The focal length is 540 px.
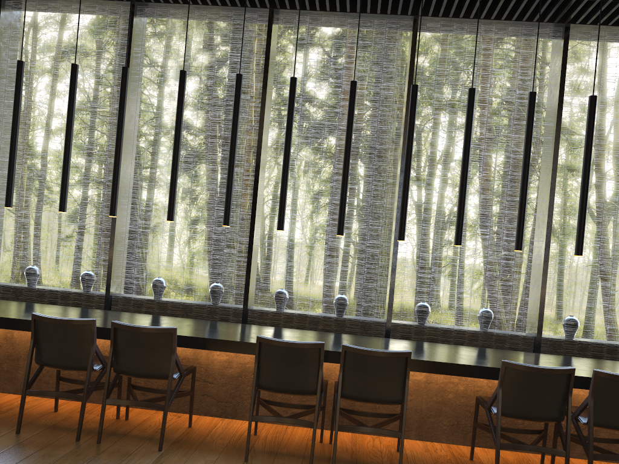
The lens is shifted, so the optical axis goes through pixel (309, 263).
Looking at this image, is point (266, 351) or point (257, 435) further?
point (257, 435)

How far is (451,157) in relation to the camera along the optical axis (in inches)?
216

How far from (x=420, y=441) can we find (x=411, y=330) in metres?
1.48

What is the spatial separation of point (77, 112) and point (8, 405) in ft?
10.5

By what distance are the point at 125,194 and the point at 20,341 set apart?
1.92 m

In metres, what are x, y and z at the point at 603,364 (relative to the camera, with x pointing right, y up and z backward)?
(2.48, -0.85, -4.52)

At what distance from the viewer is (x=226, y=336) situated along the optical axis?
13.9 feet

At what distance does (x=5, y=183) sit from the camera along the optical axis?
6.16 meters

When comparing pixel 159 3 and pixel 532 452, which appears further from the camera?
pixel 159 3

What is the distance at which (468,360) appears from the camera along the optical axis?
4.08m

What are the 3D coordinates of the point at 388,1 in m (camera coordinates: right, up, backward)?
(0.78, 2.59, -5.28)

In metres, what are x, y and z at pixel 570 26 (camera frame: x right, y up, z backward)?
(2.62, 2.38, -5.36)

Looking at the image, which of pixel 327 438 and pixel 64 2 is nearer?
pixel 327 438

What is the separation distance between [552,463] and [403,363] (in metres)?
1.43

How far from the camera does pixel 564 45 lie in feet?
17.5

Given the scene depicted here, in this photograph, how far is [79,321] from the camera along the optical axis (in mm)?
3653

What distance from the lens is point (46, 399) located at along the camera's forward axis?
448 centimetres

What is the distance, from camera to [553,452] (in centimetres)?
343

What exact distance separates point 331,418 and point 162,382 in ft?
4.68

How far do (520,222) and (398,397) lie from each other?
1752mm

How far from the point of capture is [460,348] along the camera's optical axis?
15.4 feet

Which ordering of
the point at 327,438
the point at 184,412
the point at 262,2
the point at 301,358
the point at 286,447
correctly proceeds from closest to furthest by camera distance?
the point at 301,358 < the point at 286,447 < the point at 327,438 < the point at 184,412 < the point at 262,2

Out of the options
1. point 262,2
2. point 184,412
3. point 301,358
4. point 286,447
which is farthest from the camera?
point 262,2
